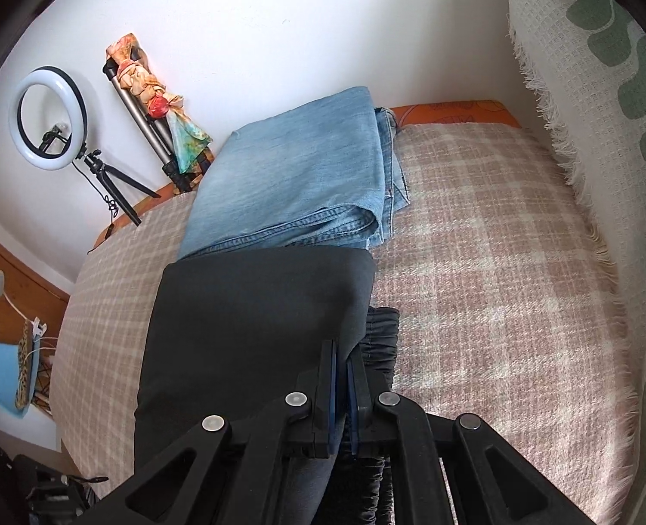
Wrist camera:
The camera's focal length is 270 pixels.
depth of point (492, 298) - 154 millimetres
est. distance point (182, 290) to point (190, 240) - 68 millimetres
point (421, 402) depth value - 137 millimetres
